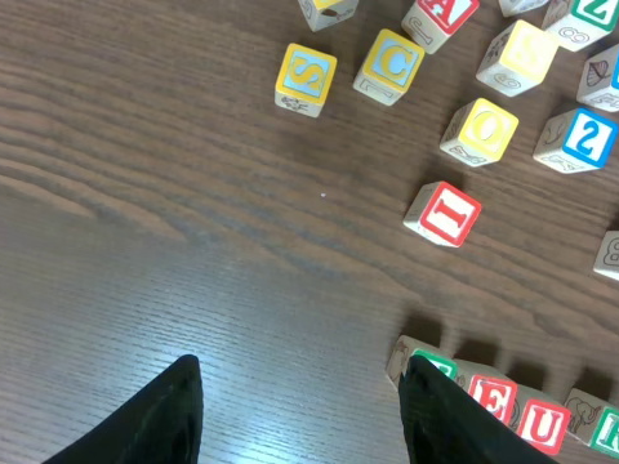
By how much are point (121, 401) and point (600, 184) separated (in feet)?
1.17

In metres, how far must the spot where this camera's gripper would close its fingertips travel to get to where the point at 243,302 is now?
0.18

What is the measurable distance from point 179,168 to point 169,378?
0.21 meters

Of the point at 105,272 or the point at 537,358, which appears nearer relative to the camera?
the point at 105,272

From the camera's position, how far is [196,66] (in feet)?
0.87

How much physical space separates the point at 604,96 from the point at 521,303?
0.14 metres

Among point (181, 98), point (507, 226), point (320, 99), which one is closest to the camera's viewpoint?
point (320, 99)

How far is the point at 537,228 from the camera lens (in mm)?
290

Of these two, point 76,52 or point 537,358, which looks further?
point 537,358

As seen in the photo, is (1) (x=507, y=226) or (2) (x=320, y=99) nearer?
(2) (x=320, y=99)

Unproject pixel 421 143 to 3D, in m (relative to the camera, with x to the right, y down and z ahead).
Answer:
(0.074, -0.059, 0.281)

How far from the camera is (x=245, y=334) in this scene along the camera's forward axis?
274 millimetres

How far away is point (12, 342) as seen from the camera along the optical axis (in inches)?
10.22

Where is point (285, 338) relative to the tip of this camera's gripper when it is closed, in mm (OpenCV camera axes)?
(-12, 36, 181)

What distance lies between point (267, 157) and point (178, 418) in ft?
0.69

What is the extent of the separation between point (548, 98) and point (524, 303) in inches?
5.57

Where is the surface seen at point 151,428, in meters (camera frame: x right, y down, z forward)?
(-0.025, 0.031, 0.065)

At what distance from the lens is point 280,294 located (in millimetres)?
275

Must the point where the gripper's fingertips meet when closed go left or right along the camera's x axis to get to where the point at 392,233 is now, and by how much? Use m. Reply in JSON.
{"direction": "right", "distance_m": 0.059}

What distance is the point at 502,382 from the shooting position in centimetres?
26.0

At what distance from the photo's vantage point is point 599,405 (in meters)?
0.27

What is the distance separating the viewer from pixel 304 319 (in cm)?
27.7

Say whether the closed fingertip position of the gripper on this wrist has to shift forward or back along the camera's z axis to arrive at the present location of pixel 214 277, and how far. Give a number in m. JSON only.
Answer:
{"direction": "forward", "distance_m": 0.175}

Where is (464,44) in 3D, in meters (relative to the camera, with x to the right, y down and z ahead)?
(0.104, -0.126, 0.282)

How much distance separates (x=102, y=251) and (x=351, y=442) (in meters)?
0.21

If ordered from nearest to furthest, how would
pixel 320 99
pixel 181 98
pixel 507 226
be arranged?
pixel 320 99, pixel 181 98, pixel 507 226

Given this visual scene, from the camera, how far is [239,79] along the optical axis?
0.879ft
